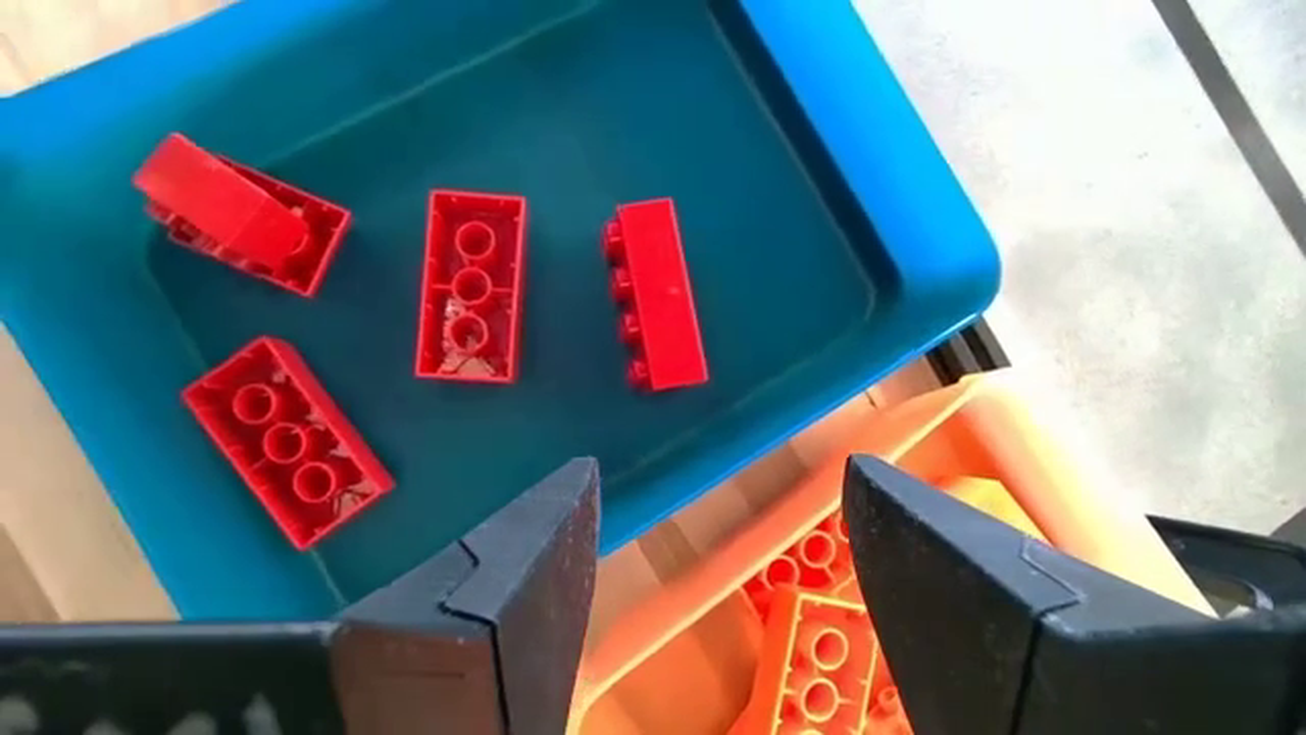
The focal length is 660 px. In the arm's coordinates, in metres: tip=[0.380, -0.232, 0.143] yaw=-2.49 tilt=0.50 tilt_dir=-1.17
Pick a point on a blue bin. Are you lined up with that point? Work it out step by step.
Blue bin: pixel (819, 184)
Spot straight below the gripper: (639, 467)
Gap right in the image ≈ 0.074 m
Gap up in the image ≈ 0.117 m
Image right, in the arm's axes = (cos(yaw), sin(yaw)) = (cos(-2.49), sin(-2.49)) = (-0.795, -0.606)
Image up, in the arm's axes = (-sin(yaw), cos(yaw)) = (0.606, -0.795)
Move = gap right × image right + gap up × image up = 0.074 × (-0.795, -0.606) + 0.117 × (0.606, -0.795) = (0.012, -0.138) m
Goal = tip + move = (0.380, -0.232) + (0.012, -0.138) = (0.392, -0.370) m
Length of the move = √(0.012² + (-0.138)²) = 0.139 m
Lined up (within 0.02 m)? 0.139 ≥ 0.02, so no
